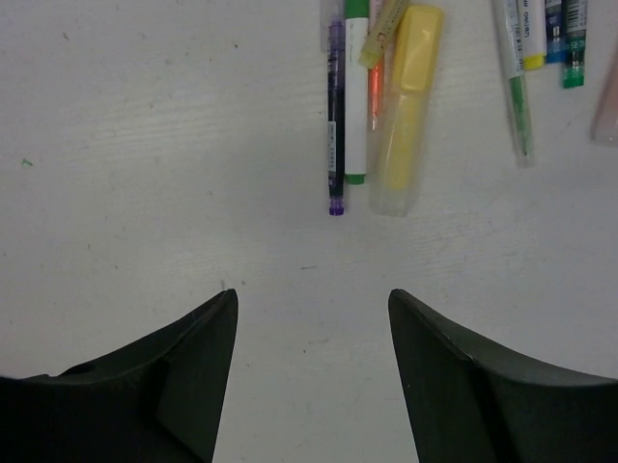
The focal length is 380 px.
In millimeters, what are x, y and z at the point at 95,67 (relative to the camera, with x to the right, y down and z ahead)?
(-140, -108, 236)

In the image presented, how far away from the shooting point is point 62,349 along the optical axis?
30.0cm

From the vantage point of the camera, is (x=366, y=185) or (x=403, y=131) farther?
(x=366, y=185)

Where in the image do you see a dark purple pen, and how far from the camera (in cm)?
[335, 116], 22.6 cm

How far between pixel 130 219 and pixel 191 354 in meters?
0.20

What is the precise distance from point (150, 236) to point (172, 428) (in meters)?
0.21

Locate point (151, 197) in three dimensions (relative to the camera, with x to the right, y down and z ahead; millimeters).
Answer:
(-113, -28, 258)

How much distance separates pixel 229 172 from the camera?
24.8cm

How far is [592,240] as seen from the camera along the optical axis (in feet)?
0.79

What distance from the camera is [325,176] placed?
244 millimetres

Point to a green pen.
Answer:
(517, 96)

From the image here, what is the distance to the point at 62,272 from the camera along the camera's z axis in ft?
0.92

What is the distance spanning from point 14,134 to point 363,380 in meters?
0.30

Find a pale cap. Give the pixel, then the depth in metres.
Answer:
(391, 188), 0.242 metres

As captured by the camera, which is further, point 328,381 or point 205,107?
point 328,381

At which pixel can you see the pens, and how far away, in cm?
[406, 106], 21.6 cm

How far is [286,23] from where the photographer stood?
22.1cm

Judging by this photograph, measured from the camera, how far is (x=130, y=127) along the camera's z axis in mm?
245

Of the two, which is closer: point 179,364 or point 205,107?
point 179,364

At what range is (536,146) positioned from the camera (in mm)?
228

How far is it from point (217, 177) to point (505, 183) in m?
0.18
